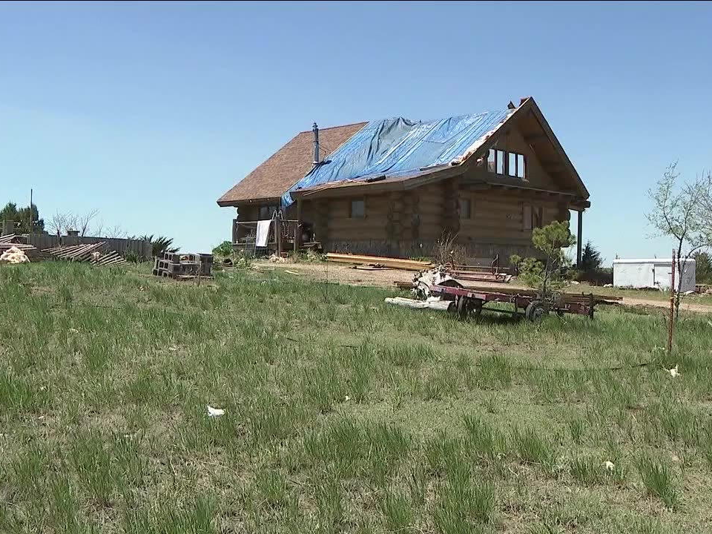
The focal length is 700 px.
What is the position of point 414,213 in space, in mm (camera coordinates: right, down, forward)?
(2183, -2013, 26181)

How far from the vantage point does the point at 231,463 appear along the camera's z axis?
513 cm

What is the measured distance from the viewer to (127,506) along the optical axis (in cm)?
452

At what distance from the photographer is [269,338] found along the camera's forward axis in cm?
895

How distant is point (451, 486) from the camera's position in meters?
4.58

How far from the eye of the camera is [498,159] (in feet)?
97.3

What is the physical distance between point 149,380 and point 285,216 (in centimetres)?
2525

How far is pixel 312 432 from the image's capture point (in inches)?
219

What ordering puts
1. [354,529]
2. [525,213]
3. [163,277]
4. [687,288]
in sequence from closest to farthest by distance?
[354,529]
[163,277]
[687,288]
[525,213]

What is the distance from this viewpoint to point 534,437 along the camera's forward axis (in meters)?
5.39

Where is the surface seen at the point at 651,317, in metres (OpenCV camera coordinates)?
(5.97, 1.02, 13.85)

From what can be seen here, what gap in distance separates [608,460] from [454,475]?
1.30 m

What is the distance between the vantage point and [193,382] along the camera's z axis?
6.98 meters

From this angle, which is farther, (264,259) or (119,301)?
(264,259)

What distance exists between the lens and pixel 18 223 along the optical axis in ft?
105

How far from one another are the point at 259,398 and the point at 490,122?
23.6 m

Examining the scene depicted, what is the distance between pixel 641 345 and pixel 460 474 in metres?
6.27

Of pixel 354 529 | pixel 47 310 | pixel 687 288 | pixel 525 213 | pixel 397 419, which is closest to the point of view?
pixel 354 529

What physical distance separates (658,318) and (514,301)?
161 inches

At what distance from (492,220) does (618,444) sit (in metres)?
24.1

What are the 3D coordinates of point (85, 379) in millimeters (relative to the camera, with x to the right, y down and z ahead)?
(-2583, 1076, 6907)

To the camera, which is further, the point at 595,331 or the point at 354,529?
the point at 595,331

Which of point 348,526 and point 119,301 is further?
point 119,301
